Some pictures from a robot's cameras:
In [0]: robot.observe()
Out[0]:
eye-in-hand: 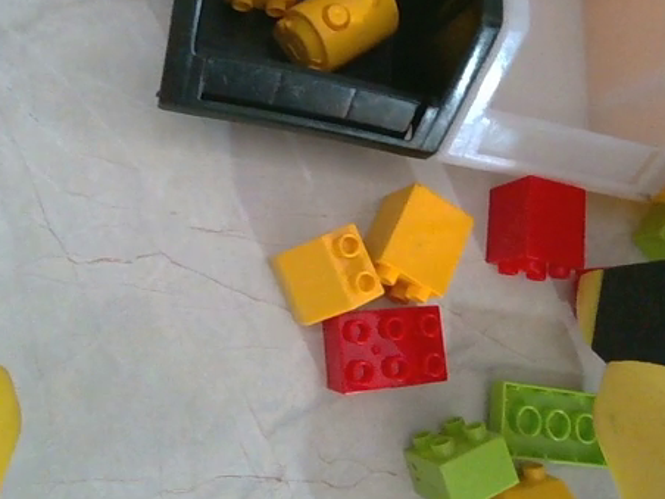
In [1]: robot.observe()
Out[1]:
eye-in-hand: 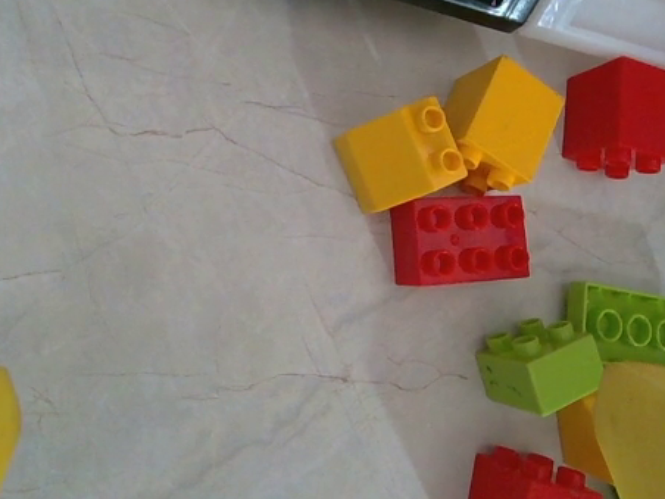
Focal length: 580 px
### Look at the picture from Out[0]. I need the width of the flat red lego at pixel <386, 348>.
Roughly 3.1 cm.

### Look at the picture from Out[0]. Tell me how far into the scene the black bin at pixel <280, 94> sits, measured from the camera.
Roughly 23.1 cm.

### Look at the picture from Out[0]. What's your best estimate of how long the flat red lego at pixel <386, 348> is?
Roughly 5.1 cm.

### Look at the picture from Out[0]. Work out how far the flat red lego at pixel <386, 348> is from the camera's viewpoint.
Roughly 23.9 cm.

